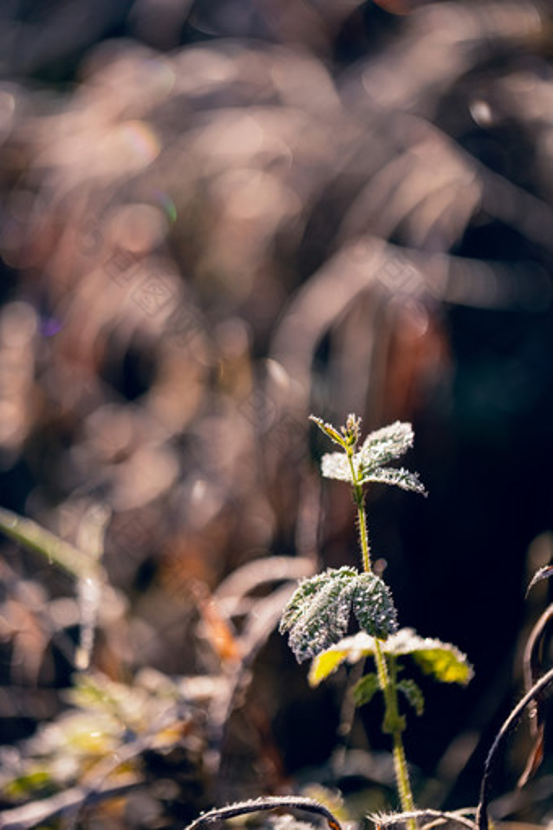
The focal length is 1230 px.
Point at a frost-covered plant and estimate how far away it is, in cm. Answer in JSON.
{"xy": [368, 598], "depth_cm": 38.6}
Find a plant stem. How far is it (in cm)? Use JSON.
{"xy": [384, 672], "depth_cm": 41.8}
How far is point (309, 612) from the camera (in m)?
0.388
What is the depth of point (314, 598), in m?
0.394
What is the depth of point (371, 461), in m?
0.410
